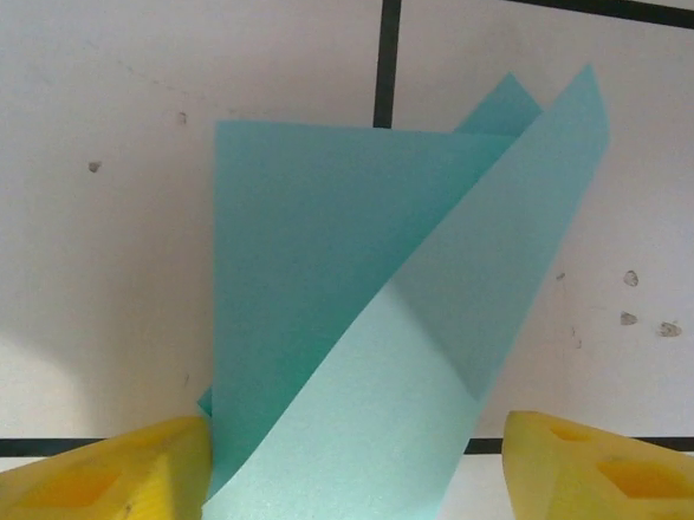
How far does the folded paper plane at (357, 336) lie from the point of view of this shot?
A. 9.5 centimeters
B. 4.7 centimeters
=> A.
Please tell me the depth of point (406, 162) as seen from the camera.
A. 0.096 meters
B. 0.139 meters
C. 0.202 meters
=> A.
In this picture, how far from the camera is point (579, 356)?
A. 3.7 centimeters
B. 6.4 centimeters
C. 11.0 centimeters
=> C.
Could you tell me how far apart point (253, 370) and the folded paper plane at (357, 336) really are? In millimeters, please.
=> 22 millimeters
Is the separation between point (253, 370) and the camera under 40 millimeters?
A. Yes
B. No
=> B.
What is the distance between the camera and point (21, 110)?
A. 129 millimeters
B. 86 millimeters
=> B.
